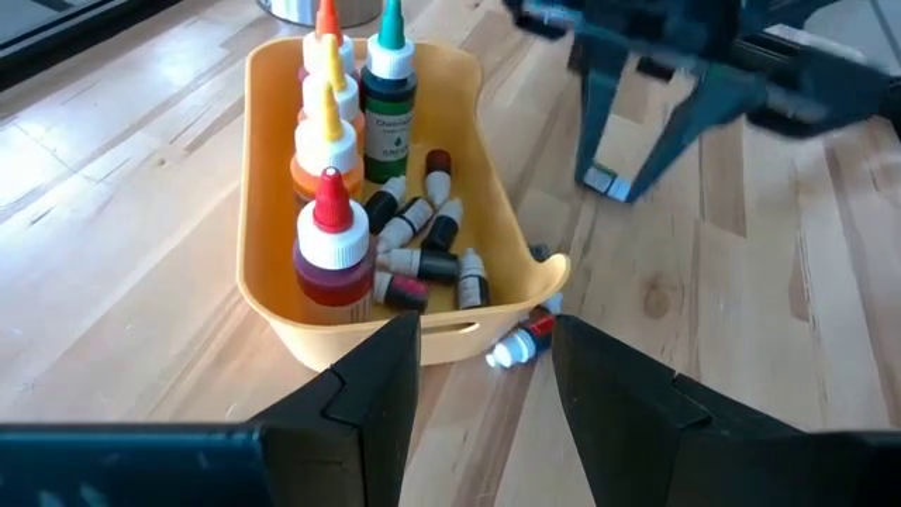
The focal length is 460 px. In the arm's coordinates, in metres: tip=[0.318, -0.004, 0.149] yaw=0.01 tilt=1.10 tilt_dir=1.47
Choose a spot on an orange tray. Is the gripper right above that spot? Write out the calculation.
Orange tray: pixel (461, 331)
Going straight down, the gripper lands at: (412, 498)
Error right in the image ≈ 0.008 m
Error up in the image ≈ 0.050 m
Image right, in the arm's axes = (cos(yaw), sin(yaw)) = (cos(0.01), sin(0.01)) = (1.000, 0.010)
Image up, in the arm's axes = (-sin(yaw), cos(yaw)) = (-0.010, 1.000)
Move = error right · image right + error up · image up = 0.008 · (1.000, 0.010) + 0.050 · (-0.010, 1.000) = (0.007, 0.050) m
Target = tip + move = (0.318, -0.004) + (0.007, 0.050) = (0.325, 0.046) m
Distance to move = √(0.007² + 0.050²) = 0.050 m
Lined up (within 0.02 m)? 0.050 ≥ 0.02, so no
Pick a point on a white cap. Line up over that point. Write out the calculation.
White cap: pixel (389, 62)
Going straight down, the gripper lands at: (412, 498)
Error right in the image ≈ -0.040 m
Error up in the image ≈ 0.187 m
Image right, in the arm's axes = (cos(yaw), sin(yaw)) = (cos(0.01), sin(0.01)) = (1.000, 0.010)
Image up, in the arm's axes = (-sin(yaw), cos(yaw)) = (-0.010, 1.000)
Move = error right · image right + error up · image up = -0.040 · (1.000, 0.010) + 0.187 · (-0.010, 1.000) = (-0.042, 0.187) m
Target = tip + move = (0.318, -0.004) + (-0.042, 0.187) = (0.276, 0.183) m
Distance to move = √((-0.042)² + 0.187²) = 0.192 m
Lined up already (within 0.02 m)? 0.192 ≥ 0.02, so no
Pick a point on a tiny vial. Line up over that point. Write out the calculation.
Tiny vial: pixel (448, 218)
Going straight down, the gripper lands at: (412, 498)
Error right in the image ≈ 0.009 m
Error up in the image ≈ 0.157 m
Image right, in the arm's axes = (cos(yaw), sin(yaw)) = (cos(0.01), sin(0.01)) = (1.000, 0.010)
Image up, in the arm's axes = (-sin(yaw), cos(yaw)) = (-0.010, 1.000)
Move = error right · image right + error up · image up = 0.009 · (1.000, 0.010) + 0.157 · (-0.010, 1.000) = (0.007, 0.157) m
Target = tip + move = (0.318, -0.004) + (0.007, 0.157) = (0.325, 0.153) m
Distance to move = √(0.007² + 0.157²) = 0.157 m
Lined up already (within 0.02 m)? 0.157 ≥ 0.02, so no
